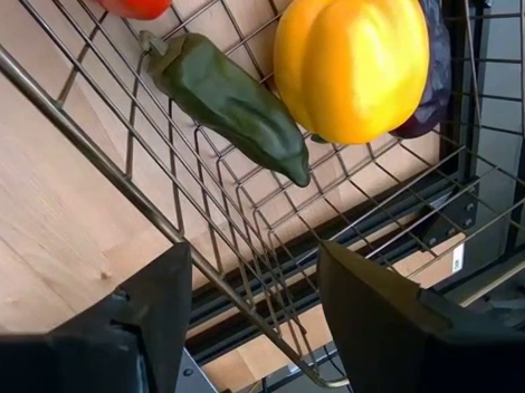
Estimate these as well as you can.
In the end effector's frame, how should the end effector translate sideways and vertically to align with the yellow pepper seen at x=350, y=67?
5.5 cm to the right, then 5.5 cm up
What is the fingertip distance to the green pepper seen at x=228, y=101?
10.6 cm
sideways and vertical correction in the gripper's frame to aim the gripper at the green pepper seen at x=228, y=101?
0.3 cm to the left, then 3.9 cm up
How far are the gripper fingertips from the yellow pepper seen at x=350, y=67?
12.0 cm
